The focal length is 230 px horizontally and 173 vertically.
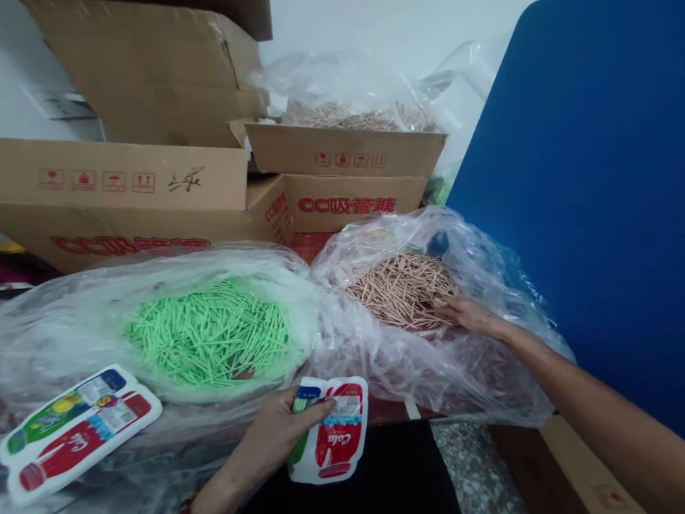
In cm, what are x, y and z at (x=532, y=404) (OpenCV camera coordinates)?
(28.5, 29.2, 32.1)

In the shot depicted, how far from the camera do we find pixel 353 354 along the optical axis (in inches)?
15.45

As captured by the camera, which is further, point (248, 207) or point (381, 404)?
point (248, 207)

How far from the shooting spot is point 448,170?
2.205ft

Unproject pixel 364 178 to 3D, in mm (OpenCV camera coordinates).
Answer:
(64, -293, 639)

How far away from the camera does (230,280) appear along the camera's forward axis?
0.488 metres

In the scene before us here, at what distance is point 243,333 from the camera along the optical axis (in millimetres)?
439

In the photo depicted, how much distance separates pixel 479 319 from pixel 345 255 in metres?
0.318

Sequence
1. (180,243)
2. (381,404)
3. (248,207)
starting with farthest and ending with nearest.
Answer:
(180,243) → (248,207) → (381,404)

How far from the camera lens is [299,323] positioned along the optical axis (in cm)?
40.2

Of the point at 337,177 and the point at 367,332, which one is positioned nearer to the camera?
the point at 367,332

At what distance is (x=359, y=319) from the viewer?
42.7 cm

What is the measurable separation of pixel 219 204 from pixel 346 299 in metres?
0.321

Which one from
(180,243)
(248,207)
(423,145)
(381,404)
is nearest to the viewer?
(381,404)

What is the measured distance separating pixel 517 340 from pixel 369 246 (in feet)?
1.183

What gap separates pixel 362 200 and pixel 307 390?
621 millimetres

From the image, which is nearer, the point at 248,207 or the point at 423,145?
the point at 248,207

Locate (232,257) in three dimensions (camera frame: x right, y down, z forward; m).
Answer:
(-0.192, 0.001, 0.415)

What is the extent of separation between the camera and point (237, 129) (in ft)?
1.798

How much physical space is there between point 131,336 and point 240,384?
0.234 meters

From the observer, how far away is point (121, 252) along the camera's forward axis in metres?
0.498

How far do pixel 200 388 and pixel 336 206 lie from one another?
62.1 cm

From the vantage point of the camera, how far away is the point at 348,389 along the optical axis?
29.0 cm
